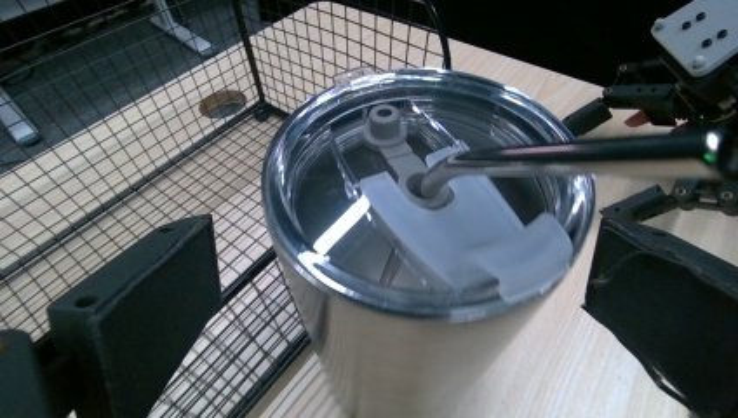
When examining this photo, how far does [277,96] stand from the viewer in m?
0.402

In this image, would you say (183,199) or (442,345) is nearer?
(442,345)

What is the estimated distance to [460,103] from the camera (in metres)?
0.125

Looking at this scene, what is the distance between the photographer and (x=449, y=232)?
0.094 meters

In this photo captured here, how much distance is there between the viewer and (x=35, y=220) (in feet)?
0.996

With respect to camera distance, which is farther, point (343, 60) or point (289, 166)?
point (343, 60)

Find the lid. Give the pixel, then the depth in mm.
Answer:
[467,223], 96 mm

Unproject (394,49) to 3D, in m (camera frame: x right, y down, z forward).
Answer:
(0.030, -0.193, 0.457)

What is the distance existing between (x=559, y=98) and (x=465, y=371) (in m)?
0.362

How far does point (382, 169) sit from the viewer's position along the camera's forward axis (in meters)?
0.112

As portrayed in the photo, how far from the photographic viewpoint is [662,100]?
0.284 meters

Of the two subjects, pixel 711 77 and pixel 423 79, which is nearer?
pixel 423 79

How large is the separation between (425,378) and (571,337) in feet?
0.556

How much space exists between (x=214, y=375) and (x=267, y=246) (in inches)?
3.63

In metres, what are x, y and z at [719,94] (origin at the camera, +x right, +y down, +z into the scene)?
(0.220, -0.072, 0.236)

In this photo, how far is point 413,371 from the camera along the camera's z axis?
4.15 inches

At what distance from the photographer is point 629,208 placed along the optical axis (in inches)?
10.43

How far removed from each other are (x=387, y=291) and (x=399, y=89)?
0.074 m
